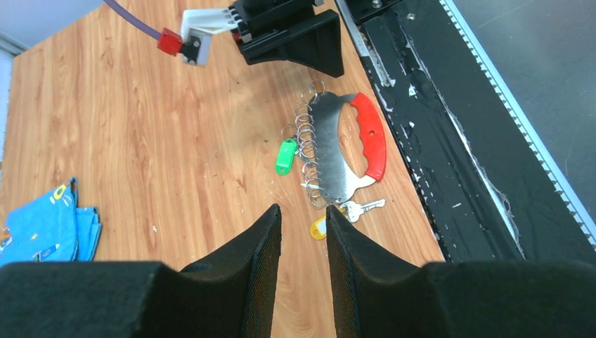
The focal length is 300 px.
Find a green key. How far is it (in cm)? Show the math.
Pixel: (288, 147)
Endpoints: (280, 174), (291, 139)
Apparent size = sqrt((291 - 280)**2 + (174 - 139)**2) = 37 px
Real size ~ 4.9 cm
Depth = focal length * real size / apparent size = 300 * 4.9 / 37 = 39.7 cm
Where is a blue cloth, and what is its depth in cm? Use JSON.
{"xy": [53, 229], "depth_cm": 48.3}
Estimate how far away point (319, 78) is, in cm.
41.6
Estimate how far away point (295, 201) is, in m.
0.378
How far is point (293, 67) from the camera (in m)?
0.435
